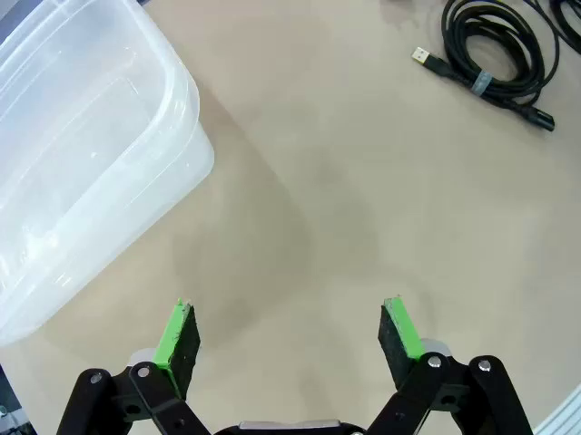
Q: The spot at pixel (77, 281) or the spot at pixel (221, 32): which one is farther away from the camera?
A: spot at pixel (221, 32)
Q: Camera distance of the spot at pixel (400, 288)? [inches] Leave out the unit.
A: 9.2
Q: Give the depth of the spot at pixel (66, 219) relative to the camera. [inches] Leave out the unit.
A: 5.5
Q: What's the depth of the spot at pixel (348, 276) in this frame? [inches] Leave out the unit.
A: 9.4
